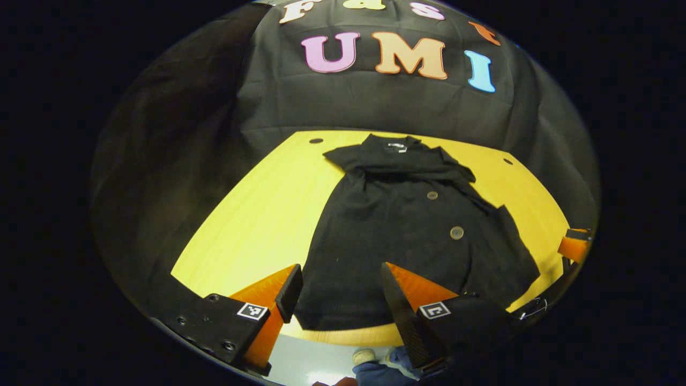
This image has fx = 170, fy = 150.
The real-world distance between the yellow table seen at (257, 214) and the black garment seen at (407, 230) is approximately 10 inches.
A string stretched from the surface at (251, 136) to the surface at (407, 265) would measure 40 inches.
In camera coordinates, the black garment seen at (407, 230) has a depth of 9 inches.
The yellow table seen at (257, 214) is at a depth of 11 inches.
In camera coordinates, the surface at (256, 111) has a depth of 30 inches.
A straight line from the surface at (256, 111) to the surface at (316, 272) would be 38 inches long.
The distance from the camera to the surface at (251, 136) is 33 inches.
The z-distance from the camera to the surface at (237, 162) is 32 inches.
